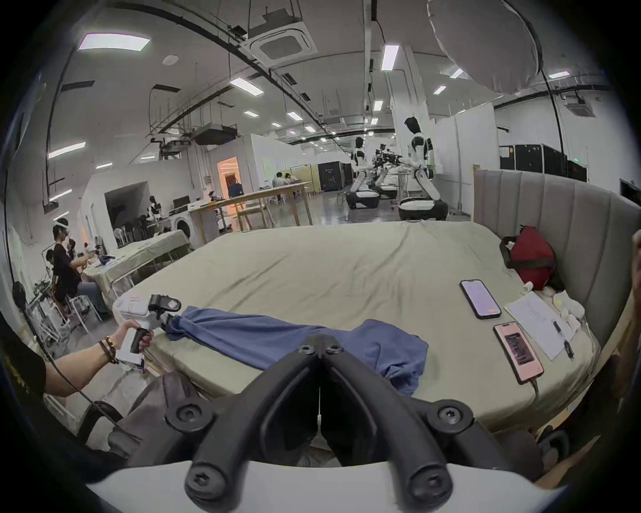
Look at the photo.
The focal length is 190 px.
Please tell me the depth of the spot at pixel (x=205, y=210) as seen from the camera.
~240.5 centimeters
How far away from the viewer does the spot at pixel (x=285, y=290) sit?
~59.6 centimeters
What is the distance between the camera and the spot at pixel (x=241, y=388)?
~28.5 centimeters
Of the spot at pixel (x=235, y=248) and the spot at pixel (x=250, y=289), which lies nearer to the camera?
the spot at pixel (x=250, y=289)
